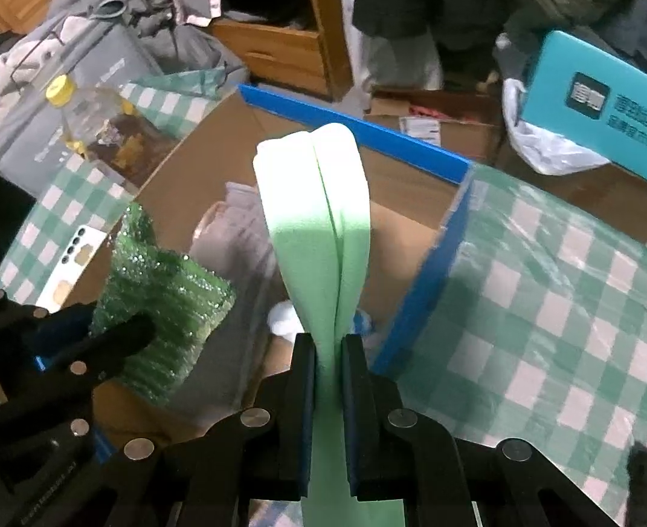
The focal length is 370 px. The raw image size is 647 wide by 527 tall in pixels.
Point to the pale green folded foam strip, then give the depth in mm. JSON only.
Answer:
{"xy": [317, 225], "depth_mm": 131}

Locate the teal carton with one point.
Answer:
(637, 128)

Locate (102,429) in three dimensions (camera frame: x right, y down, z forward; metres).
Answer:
(-0.163, 0.124, 0.220)

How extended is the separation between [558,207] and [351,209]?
0.898ft

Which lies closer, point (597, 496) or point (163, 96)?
point (597, 496)

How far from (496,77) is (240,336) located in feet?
2.507

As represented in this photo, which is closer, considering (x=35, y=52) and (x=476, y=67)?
(x=35, y=52)

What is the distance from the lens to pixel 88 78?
469mm

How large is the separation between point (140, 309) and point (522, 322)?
286 mm

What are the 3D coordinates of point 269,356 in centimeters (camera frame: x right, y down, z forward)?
(-4.7, 7.9, 31.2)

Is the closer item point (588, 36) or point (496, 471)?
point (496, 471)

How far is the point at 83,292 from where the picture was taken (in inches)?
10.37

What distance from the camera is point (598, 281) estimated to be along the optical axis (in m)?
0.279

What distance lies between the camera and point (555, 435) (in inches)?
9.83

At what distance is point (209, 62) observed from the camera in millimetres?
806

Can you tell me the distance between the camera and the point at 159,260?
157 mm

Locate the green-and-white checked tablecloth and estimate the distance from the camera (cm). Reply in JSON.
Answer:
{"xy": [583, 297], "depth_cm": 28.0}

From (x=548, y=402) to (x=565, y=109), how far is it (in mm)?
344

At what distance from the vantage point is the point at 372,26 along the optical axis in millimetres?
458

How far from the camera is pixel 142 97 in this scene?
48.1 cm
